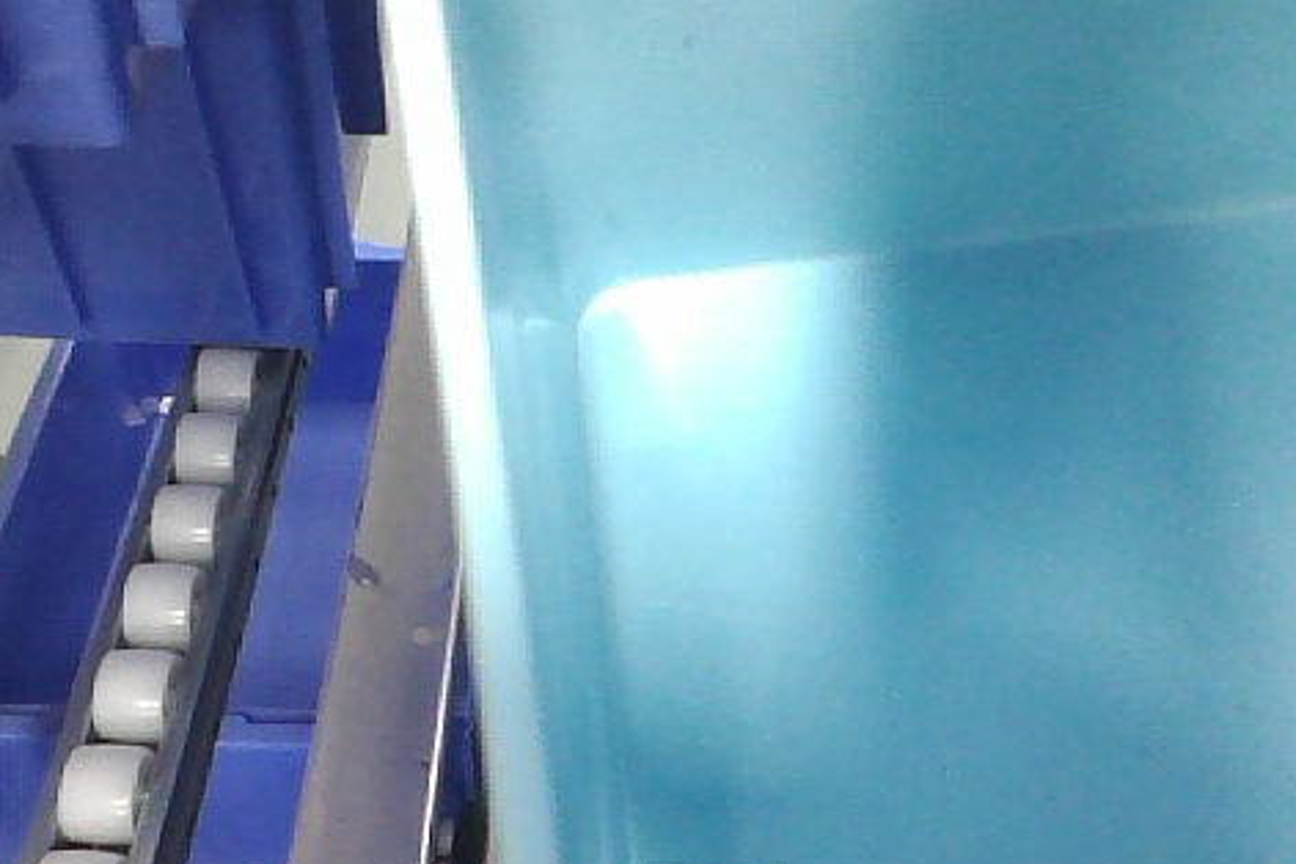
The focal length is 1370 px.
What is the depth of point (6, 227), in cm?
48.3
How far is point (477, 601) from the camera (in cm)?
11.0
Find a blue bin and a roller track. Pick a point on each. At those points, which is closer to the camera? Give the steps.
Blue bin: at (1008, 587), depth ≈ 19.3 cm
Roller track: at (100, 777), depth ≈ 41.4 cm
Depths: 19.3 < 41.4
Closer: blue bin
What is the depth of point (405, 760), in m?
0.384
